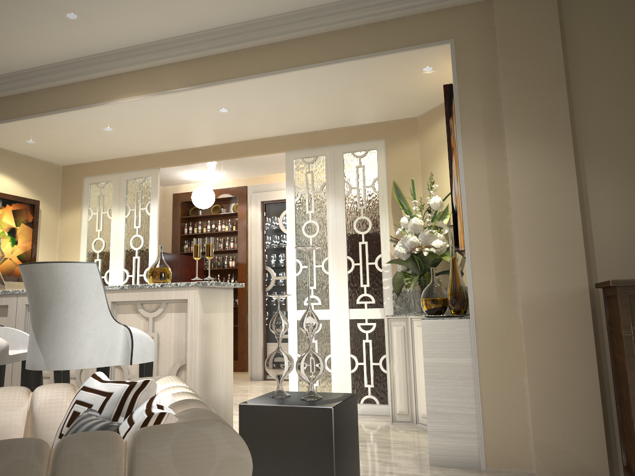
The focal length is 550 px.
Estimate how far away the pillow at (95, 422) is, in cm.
116.8
